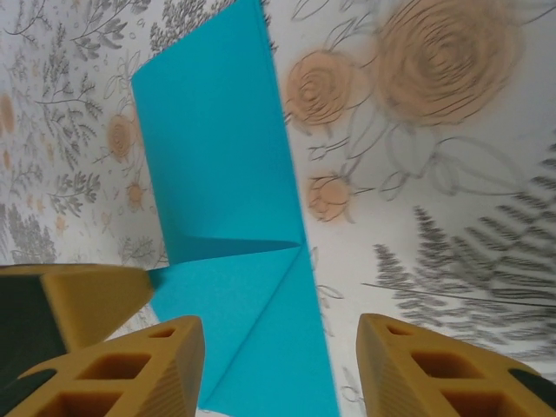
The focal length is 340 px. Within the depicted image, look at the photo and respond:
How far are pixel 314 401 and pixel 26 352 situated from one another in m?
0.114

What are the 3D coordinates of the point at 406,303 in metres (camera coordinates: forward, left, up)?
(0.116, -0.043, -0.033)

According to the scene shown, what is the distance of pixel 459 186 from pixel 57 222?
1.073 ft

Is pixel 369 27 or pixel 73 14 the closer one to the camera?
pixel 369 27

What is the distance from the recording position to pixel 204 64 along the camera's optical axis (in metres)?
0.158

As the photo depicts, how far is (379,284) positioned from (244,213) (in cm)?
6.7

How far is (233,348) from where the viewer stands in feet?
0.583

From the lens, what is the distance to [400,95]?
4.20 inches

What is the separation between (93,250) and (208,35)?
0.646 ft

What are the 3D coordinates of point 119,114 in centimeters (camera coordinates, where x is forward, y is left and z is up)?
(21.2, 9.9, 5.8)

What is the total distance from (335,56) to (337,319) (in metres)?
0.098

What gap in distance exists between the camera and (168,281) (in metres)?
0.201

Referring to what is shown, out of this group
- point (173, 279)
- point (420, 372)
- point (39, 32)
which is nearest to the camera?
point (420, 372)

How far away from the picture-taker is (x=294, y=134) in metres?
0.134

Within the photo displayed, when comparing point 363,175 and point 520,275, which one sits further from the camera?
point 363,175

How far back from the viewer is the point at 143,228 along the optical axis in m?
0.215

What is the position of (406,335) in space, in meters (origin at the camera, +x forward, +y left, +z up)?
(0.078, -0.029, -0.029)

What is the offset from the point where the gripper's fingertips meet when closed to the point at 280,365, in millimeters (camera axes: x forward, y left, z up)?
(65, 0, -39)

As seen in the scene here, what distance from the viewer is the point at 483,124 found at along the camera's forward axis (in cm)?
9.4

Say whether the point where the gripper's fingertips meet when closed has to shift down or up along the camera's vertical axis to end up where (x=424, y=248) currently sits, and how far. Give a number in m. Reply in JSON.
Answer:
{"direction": "up", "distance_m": 0.021}

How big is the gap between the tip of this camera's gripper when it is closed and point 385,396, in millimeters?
31

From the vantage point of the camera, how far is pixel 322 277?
0.447 ft

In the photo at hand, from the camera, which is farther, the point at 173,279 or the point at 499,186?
the point at 173,279

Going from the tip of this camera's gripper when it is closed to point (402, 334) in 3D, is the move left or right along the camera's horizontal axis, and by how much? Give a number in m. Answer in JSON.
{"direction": "right", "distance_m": 0.028}

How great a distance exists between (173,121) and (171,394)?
142mm

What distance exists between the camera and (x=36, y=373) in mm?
64

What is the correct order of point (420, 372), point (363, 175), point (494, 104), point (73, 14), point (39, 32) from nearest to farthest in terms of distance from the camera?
point (420, 372) → point (494, 104) → point (363, 175) → point (73, 14) → point (39, 32)
